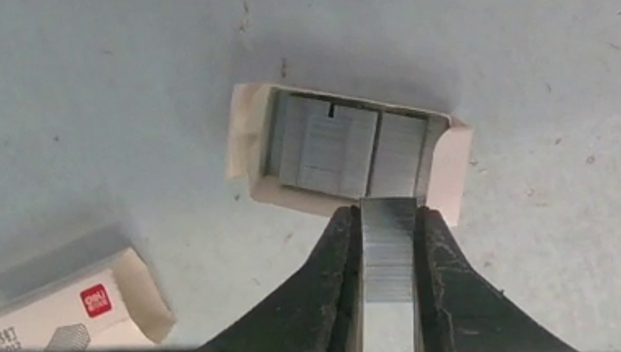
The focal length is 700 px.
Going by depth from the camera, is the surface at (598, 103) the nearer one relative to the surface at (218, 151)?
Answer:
Yes
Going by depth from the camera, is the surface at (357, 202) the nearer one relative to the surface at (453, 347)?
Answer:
No
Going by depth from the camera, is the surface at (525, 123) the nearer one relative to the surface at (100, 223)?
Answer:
Yes
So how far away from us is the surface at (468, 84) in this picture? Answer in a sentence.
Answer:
The surface at (468, 84) sits about 19.7 centimeters away.
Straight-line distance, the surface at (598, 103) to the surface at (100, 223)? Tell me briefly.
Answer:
15.8 centimeters or so.
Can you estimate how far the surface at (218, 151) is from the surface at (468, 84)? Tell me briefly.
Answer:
Roughly 7.8 centimeters in a straight line.
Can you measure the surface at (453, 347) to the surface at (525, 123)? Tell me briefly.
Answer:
Around 13.2 centimeters, point to point.
